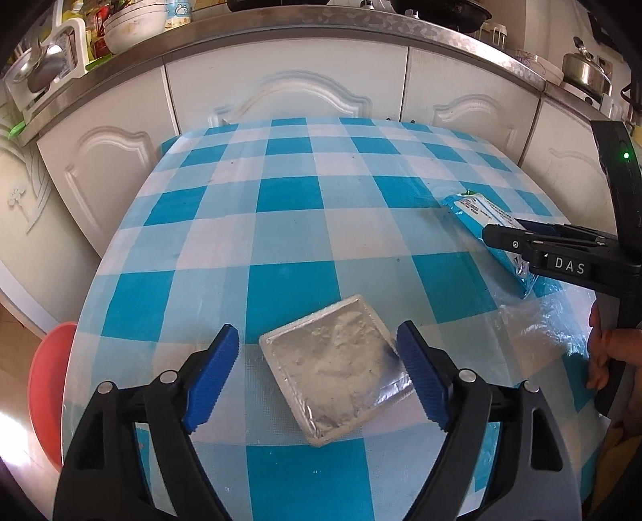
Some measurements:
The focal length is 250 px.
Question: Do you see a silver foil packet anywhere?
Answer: yes

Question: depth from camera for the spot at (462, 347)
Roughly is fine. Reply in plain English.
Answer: 124 millimeters.

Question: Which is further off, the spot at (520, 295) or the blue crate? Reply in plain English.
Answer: I don't see any blue crate in this image.

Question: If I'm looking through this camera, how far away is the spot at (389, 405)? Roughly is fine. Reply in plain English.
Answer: The spot at (389, 405) sits about 103 millimeters away.

